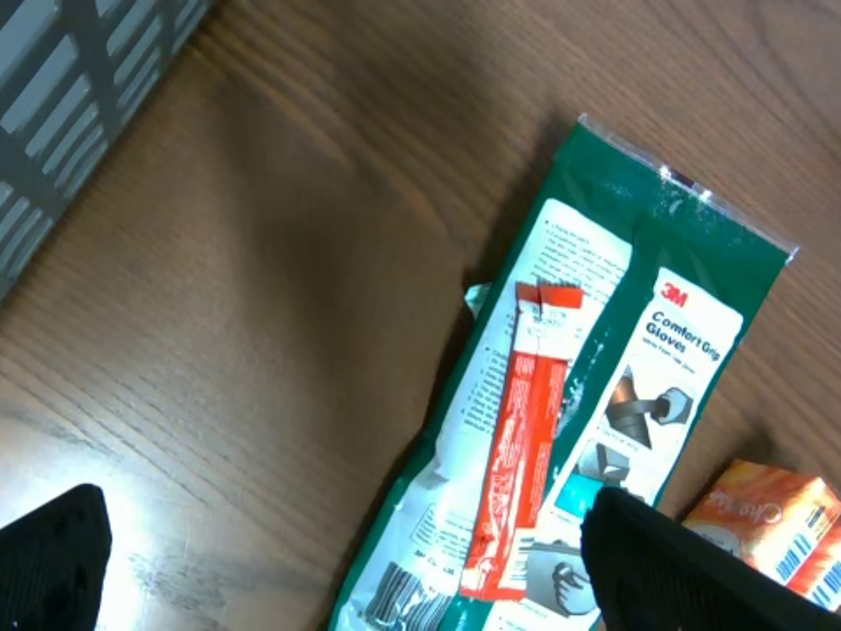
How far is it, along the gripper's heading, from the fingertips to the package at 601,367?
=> Still 16.6 cm.
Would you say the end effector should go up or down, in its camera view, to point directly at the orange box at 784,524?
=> Looks like down.
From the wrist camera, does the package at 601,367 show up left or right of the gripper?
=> It's right for the package at 601,367.
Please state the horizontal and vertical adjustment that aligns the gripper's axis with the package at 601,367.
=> The gripper should go 12.6 cm right and 7.1 cm down.
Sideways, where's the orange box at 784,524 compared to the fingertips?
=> 22.1 cm right, approximately.
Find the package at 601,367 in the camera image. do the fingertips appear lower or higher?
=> In the camera image, the fingertips appear lower than the package at 601,367.
